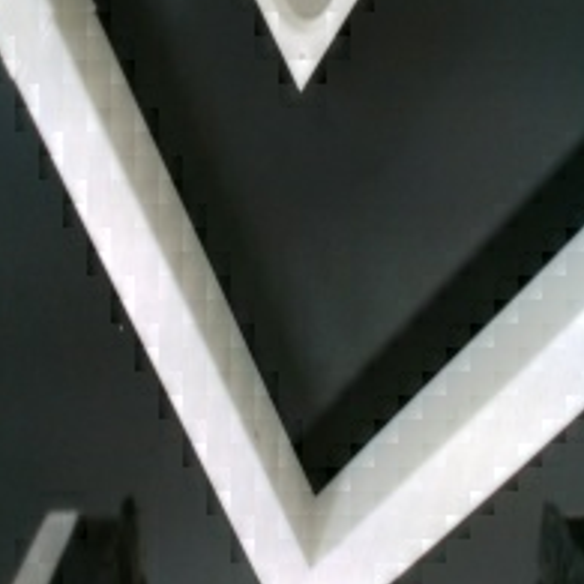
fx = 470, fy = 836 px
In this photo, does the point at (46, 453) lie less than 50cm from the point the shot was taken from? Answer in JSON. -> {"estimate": true}
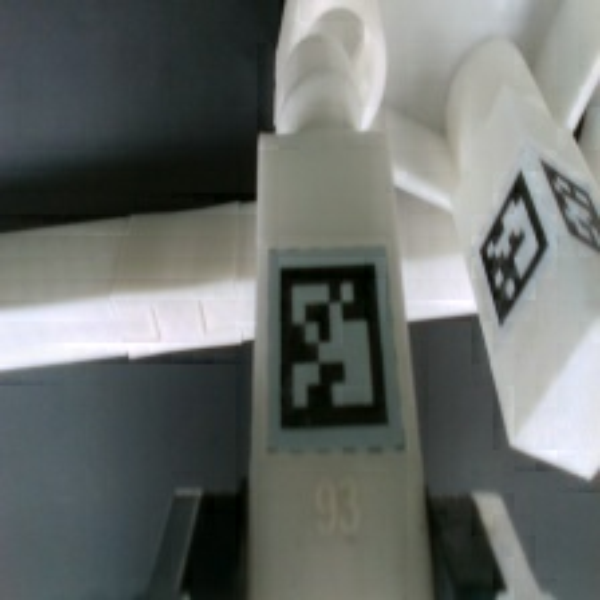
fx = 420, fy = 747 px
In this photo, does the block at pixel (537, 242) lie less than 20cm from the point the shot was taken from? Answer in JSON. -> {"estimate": true}
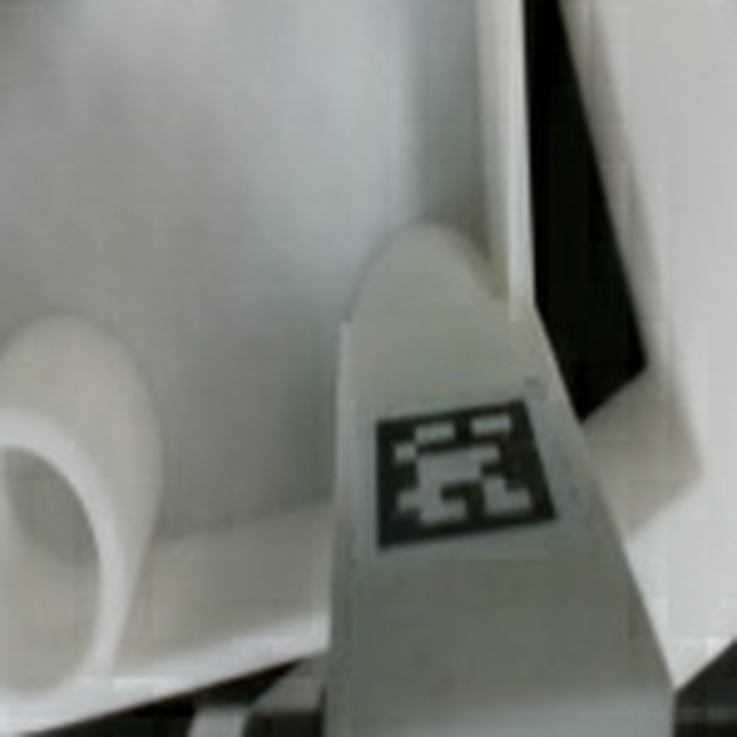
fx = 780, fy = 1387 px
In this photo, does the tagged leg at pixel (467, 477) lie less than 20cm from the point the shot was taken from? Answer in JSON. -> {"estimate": true}
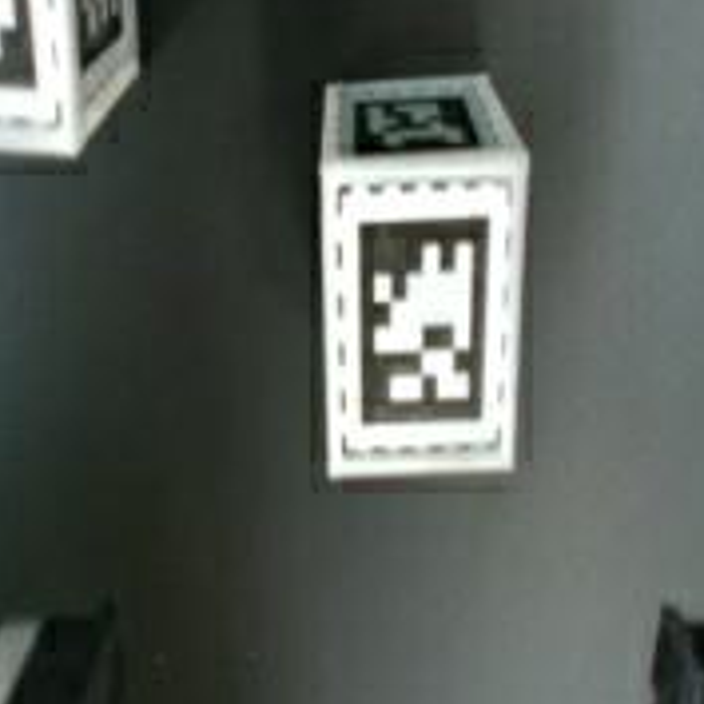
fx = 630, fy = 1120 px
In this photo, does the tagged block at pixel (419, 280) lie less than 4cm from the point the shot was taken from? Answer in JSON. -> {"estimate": false}
